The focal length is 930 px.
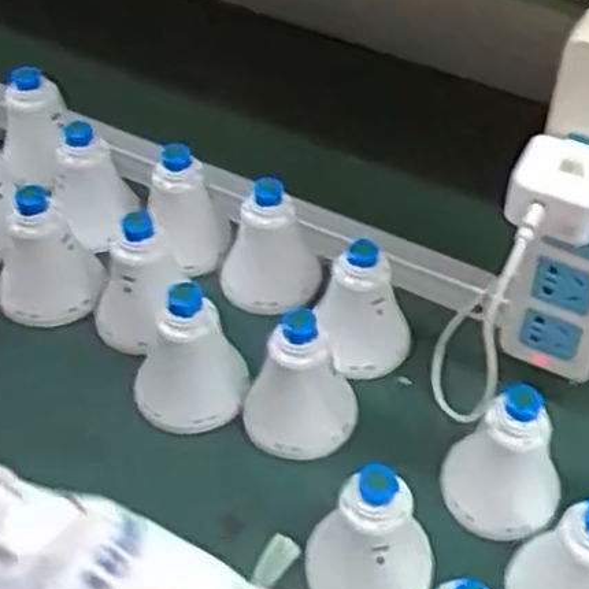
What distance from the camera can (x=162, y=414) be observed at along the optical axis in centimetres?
56.6

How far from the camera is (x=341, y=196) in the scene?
0.770 m

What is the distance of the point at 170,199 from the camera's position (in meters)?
0.622

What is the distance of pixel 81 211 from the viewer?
0.650m

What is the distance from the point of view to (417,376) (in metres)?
0.594

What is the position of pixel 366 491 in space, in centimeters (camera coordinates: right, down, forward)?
(3.5, 9.1, 44.9)

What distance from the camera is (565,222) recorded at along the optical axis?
0.404m

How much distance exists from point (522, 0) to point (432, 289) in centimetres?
48.0

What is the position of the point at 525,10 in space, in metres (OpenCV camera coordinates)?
(0.251, -0.309, 0.971)

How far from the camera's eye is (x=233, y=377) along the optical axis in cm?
57.3

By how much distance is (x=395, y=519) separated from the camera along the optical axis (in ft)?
1.481

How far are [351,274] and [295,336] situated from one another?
0.215 ft

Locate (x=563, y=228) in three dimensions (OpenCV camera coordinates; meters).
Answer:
(0.121, -0.030, 0.407)

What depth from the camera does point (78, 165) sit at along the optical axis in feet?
2.073
